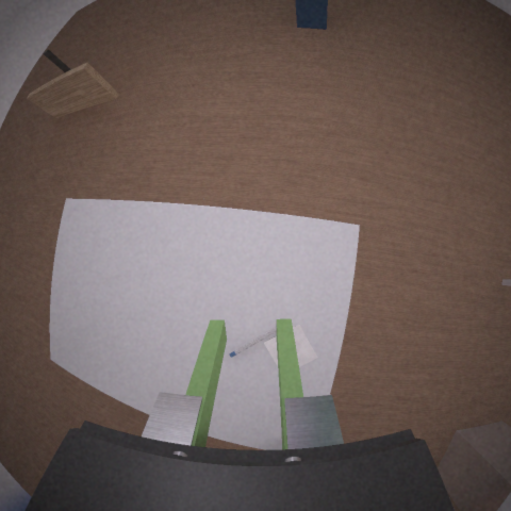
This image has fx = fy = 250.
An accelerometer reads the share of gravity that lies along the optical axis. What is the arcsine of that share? about 79°
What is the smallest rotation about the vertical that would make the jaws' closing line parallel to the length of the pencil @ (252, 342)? about 32°
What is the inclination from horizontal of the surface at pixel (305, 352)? about 0°
